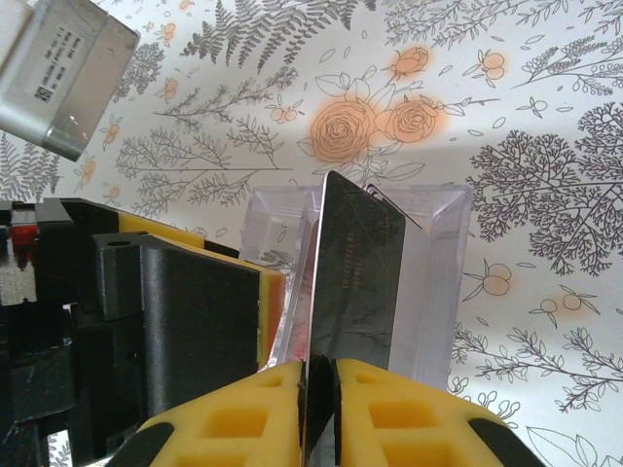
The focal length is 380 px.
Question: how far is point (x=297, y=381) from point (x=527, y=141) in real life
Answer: 172 mm.

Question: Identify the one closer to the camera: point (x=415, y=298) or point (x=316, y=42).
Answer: Point (x=415, y=298).

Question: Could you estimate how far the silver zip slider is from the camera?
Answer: No silver zip slider in view.

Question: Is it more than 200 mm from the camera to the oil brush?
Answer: Not in frame.

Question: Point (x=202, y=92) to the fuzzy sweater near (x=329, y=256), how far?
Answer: Fuzzy sweater not visible.

